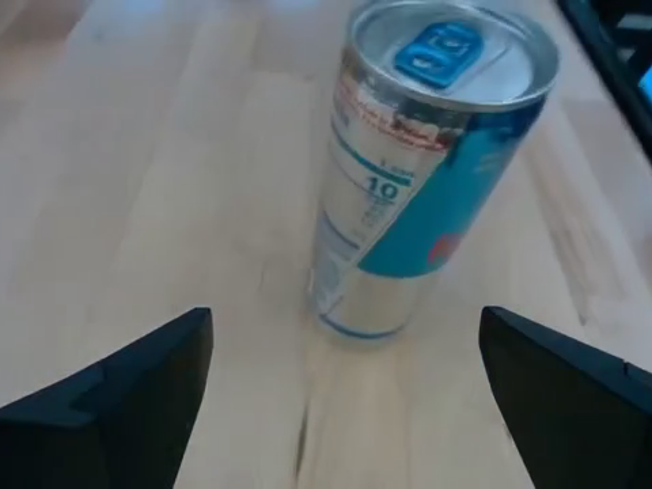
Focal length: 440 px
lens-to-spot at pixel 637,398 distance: 6.5 centimeters
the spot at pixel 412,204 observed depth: 12.9 centimeters
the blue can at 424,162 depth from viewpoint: 11.7 centimeters
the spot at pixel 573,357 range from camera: 7.8 centimeters
